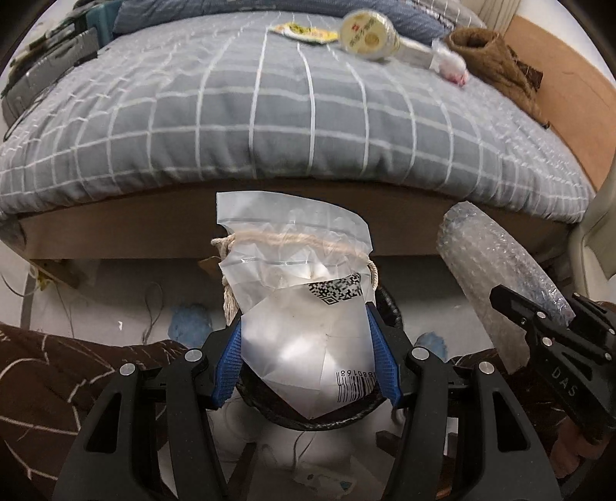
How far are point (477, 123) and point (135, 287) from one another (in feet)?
2.764

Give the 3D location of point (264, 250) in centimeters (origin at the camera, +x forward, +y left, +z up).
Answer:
(10.8, 1.9, 0.1)

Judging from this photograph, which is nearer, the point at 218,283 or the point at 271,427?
the point at 271,427

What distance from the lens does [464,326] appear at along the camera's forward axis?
626 millimetres

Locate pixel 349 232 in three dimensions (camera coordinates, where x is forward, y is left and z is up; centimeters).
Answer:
(13.8, -2.6, 1.2)

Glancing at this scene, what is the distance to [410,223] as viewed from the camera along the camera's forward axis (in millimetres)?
318

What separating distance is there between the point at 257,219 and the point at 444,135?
20.8 cm

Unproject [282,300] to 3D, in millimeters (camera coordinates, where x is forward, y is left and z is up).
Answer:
(98, 10, -20)

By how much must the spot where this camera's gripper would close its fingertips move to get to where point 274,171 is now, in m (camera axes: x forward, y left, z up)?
(0.059, 0.026, 0.103)

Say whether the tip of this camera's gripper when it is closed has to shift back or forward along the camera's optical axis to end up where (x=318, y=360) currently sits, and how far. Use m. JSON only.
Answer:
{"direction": "back", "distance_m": 0.038}

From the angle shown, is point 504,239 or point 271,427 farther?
point 271,427

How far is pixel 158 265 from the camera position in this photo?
0.601 meters

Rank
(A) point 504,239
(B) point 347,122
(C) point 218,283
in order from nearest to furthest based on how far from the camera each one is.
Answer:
(A) point 504,239 → (B) point 347,122 → (C) point 218,283

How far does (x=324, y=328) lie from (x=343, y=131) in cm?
15.7

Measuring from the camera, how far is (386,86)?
18.8 cm

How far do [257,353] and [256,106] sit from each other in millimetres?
177

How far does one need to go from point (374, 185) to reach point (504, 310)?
18.2 centimetres

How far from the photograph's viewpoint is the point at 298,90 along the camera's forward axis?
170 millimetres

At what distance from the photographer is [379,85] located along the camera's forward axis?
18.7cm

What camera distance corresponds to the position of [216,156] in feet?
0.575

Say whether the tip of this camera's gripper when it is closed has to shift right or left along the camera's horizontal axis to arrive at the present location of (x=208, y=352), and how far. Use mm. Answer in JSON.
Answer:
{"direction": "left", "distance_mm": 36}

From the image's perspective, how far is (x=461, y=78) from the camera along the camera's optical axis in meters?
0.273

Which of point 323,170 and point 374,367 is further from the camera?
point 323,170

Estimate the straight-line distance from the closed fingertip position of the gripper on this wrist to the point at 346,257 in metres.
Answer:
0.040

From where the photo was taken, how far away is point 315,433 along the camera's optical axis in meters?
0.471

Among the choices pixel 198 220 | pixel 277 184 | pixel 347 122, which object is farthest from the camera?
pixel 198 220

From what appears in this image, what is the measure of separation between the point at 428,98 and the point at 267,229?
0.236 metres
